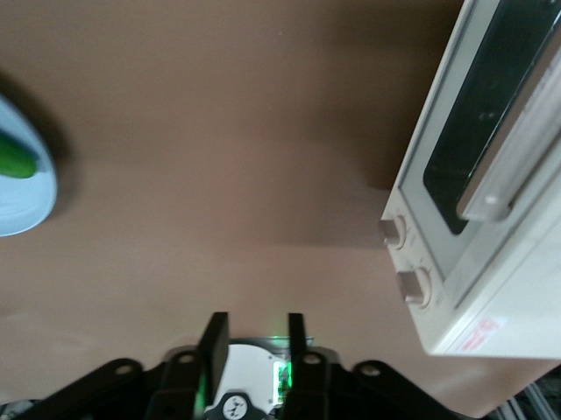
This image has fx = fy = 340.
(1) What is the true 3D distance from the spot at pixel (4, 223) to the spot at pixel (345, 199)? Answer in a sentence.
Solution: Between the spot at pixel (4, 223) and the spot at pixel (345, 199), the distance is 16.7 inches.
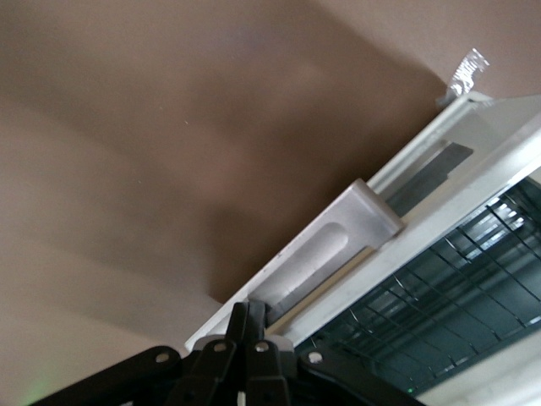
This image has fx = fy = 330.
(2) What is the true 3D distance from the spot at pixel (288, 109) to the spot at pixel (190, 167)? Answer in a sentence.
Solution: Between the spot at pixel (288, 109) and the spot at pixel (190, 167), the distance is 3.9 inches.
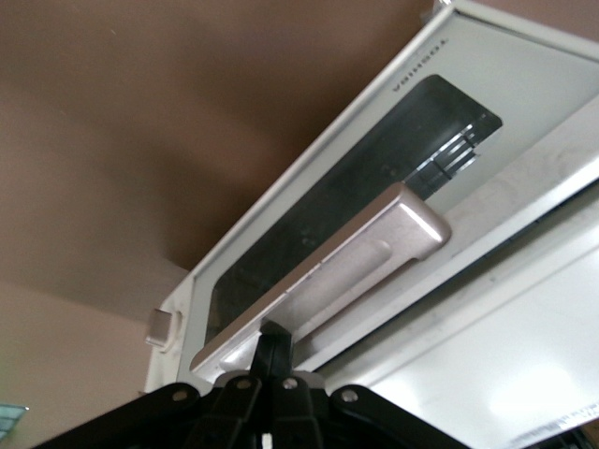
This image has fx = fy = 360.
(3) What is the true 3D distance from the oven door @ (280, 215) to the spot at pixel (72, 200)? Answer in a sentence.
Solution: Between the oven door @ (280, 215) and the spot at pixel (72, 200), the distance is 7.1 inches.
